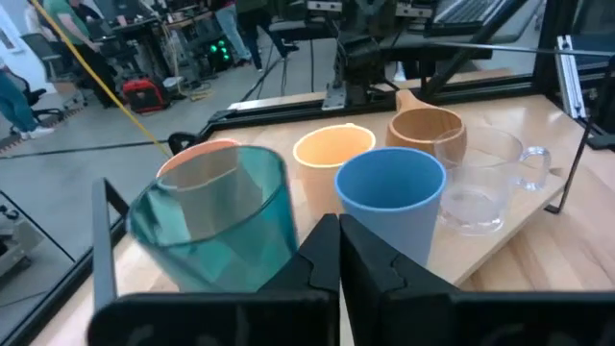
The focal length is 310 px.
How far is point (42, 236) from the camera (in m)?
2.023
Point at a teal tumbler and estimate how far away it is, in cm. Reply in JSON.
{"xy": [227, 259], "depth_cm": 14.8}
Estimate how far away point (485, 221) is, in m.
0.302
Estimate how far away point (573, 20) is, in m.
0.541
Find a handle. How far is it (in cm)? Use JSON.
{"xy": [534, 150], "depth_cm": 27.0}
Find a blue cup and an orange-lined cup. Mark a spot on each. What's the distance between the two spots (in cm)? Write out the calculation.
Blue cup: at (391, 181), depth ~ 27.0 cm
Orange-lined cup: at (332, 144), depth ~ 36.3 cm
Gap in the image plane ~ 6.1 cm
Depth gap = 36.3 - 27.0 = 9.3 cm
Straight-line distance = sqrt(gap in the image plane**2 + depth gap**2) = sqrt(6.1**2 + 9.3**2) = 11.1 cm
